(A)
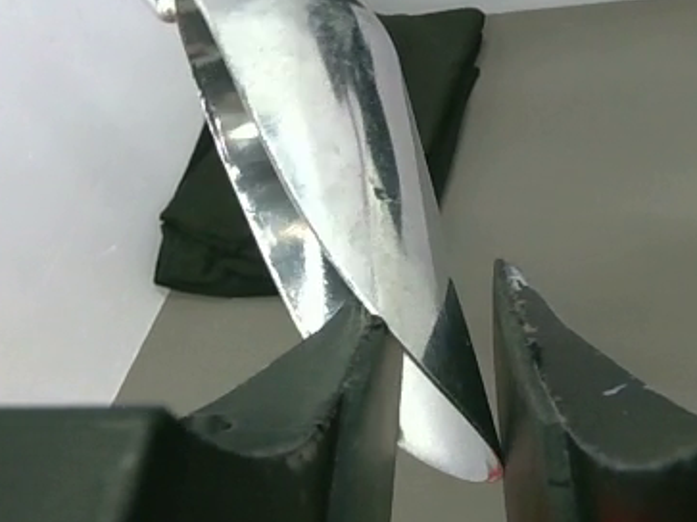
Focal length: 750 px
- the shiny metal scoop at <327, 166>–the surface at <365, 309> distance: 1in
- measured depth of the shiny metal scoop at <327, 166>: 5in
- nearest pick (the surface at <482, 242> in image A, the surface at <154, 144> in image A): the surface at <482, 242> in image A
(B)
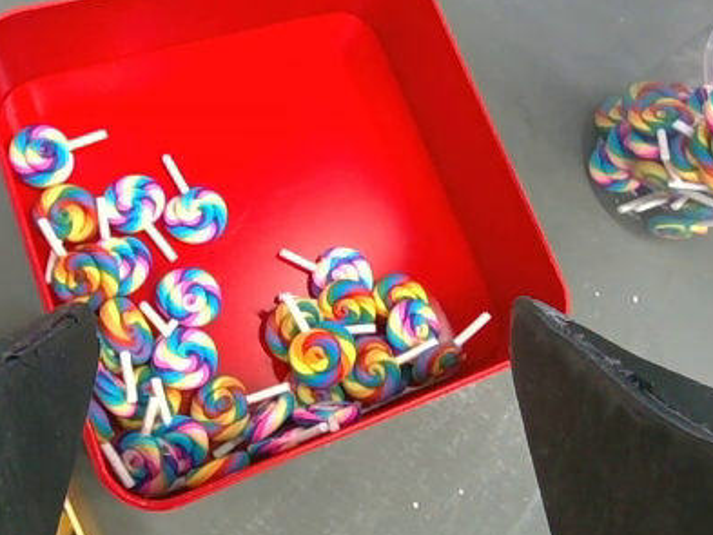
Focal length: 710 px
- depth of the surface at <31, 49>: 10in
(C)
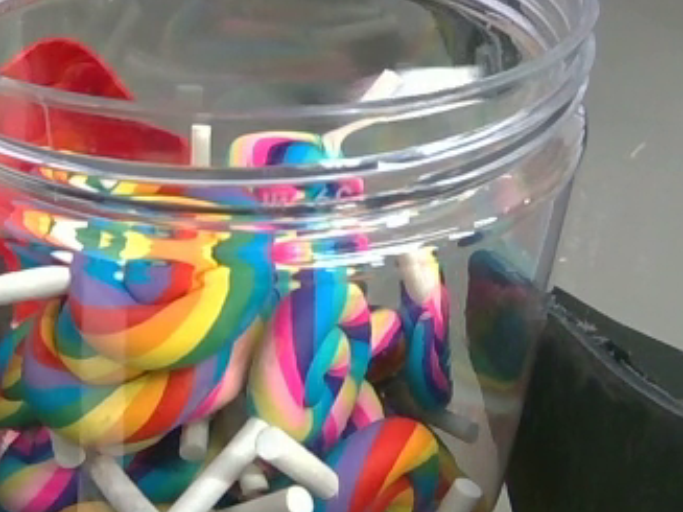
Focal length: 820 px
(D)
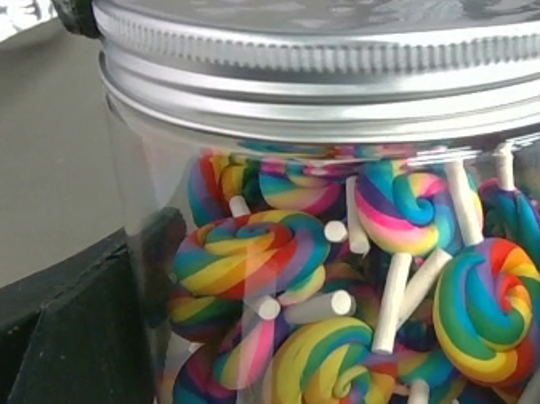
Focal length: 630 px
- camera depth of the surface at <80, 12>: 4in
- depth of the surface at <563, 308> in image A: 18in
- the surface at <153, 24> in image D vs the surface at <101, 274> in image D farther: the surface at <101, 274> in image D
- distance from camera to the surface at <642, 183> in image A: 18in
